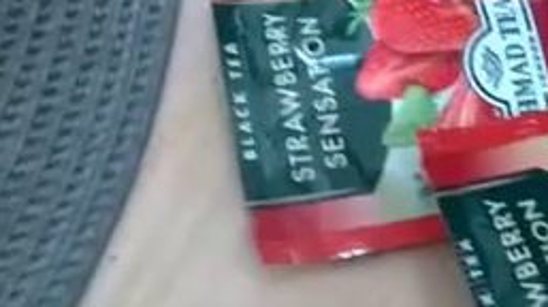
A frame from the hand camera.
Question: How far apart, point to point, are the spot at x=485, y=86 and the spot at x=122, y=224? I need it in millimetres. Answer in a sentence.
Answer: Between the spot at x=485, y=86 and the spot at x=122, y=224, the distance is 76 mm.

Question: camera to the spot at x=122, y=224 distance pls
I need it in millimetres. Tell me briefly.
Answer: The spot at x=122, y=224 sits 135 mm from the camera.

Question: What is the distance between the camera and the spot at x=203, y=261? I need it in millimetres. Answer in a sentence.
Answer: From where the picture was taken, the spot at x=203, y=261 is about 132 mm away.

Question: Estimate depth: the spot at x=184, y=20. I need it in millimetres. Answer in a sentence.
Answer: From the look of it, the spot at x=184, y=20 is 151 mm from the camera.

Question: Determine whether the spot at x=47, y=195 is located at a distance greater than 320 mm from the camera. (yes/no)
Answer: no

